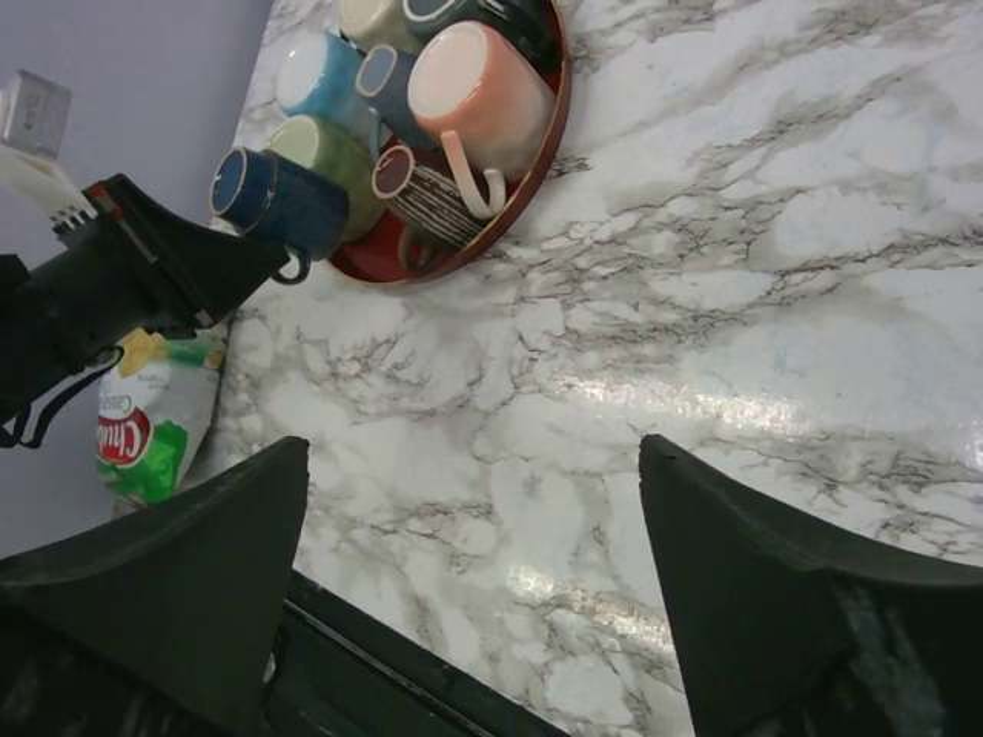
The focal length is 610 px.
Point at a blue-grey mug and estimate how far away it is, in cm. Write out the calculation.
Position in the image: (274, 200)
Edge pixels: (259, 238), (302, 167)
Apparent size = √((302 - 259)² + (238 - 167)²) = 83 px
Physical size ≈ 5.8 cm
Distance from the camera = focal length × physical size / apparent size = 610 × 5.8 / 83 = 42.6 cm
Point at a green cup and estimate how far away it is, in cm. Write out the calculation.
Position in the image: (304, 138)
Edge pixels: (292, 118), (375, 222)
Apparent size = √((375 - 292)² + (222 - 118)²) = 133 px
Physical size ≈ 11.1 cm
Distance from the camera = focal length × physical size / apparent size = 610 × 11.1 / 133 = 50.9 cm
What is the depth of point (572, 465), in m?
0.407
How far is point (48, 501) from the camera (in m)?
0.716
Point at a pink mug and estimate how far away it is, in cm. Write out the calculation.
Position in the image: (479, 99)
Edge pixels: (441, 33), (524, 174)
Apparent size = √((524 - 441)² + (174 - 33)²) = 164 px
Physical size ≈ 11.5 cm
Distance from the camera = focal length × physical size / apparent size = 610 × 11.5 / 164 = 42.8 cm
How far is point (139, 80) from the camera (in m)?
0.721
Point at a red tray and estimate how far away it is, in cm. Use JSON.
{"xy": [366, 260], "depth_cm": 56.9}
